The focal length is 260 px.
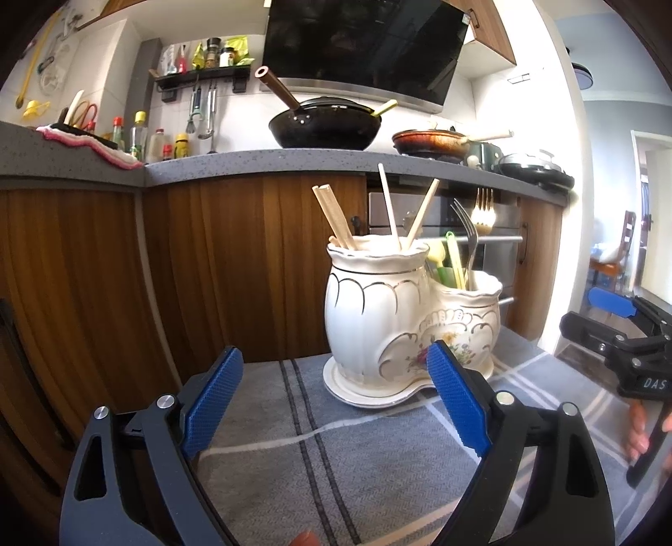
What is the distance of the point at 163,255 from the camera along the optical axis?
0.428 metres

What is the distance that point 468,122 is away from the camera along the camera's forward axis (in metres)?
1.185

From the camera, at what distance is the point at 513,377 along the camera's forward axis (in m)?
0.240

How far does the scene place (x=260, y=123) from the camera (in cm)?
89.6

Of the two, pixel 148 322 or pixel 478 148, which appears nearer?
pixel 148 322

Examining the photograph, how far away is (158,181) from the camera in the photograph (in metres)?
0.366

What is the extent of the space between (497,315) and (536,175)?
2.829 ft

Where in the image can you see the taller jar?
(374, 311)

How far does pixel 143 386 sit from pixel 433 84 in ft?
4.978

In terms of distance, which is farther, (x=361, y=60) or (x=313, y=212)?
(x=361, y=60)

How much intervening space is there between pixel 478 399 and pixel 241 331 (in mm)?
525

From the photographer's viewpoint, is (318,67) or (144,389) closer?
(144,389)

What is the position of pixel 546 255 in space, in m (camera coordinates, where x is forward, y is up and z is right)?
(0.840, 0.096, 0.906)

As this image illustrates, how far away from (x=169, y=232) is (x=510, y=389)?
0.595 meters

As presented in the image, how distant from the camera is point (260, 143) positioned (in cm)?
92.2

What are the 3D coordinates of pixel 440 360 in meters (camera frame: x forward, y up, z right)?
(0.093, -0.033, 0.042)

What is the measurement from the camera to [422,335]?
0.196 m

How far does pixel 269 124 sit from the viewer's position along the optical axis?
688 millimetres
